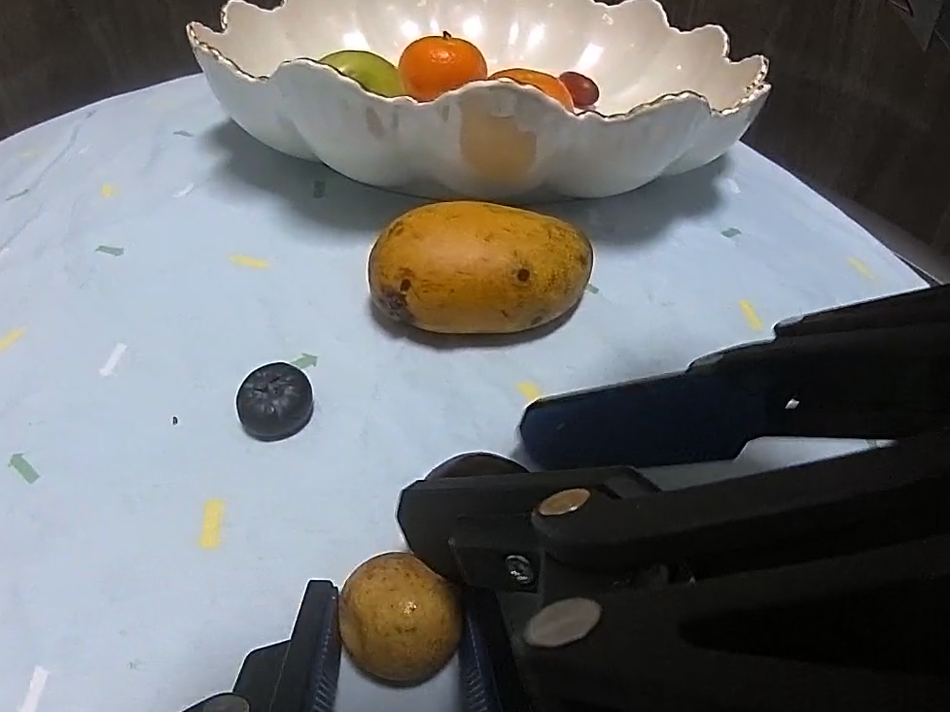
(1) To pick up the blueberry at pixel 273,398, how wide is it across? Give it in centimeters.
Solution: 2.1 cm
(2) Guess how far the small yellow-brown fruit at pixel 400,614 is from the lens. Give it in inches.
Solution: 4.1 in
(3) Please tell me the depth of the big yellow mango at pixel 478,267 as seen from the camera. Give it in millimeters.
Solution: 162 mm
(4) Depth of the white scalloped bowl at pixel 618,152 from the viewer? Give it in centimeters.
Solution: 17.5 cm
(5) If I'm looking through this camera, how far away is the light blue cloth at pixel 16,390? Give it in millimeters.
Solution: 174 mm
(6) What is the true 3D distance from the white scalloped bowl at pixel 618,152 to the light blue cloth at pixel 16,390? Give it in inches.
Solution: 8.7 in
